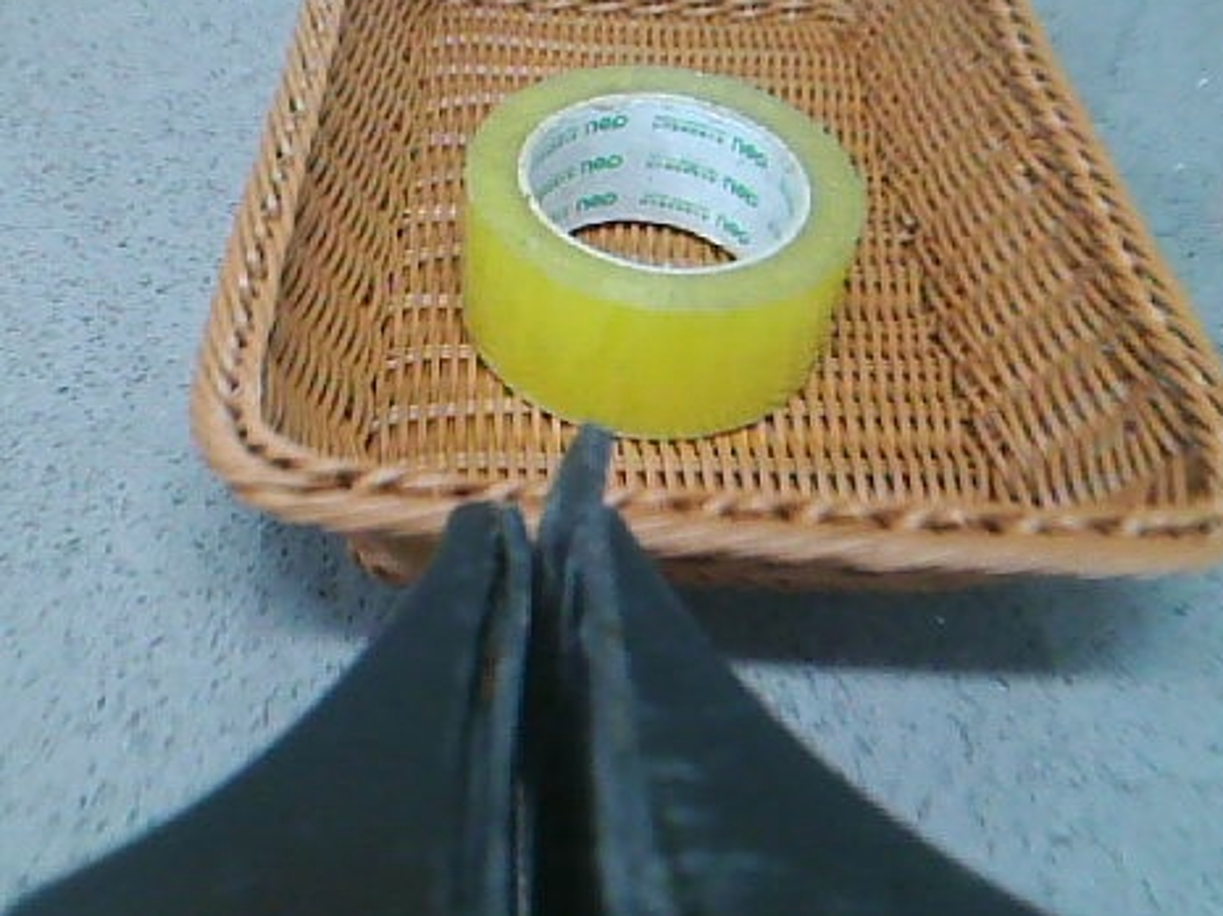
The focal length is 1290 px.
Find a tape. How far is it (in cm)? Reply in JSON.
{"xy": [656, 351], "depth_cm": 32.9}
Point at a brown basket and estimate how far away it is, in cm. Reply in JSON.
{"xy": [1016, 404], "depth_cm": 36.4}
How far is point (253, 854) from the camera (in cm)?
6.3
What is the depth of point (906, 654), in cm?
32.6
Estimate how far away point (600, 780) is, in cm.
7.5
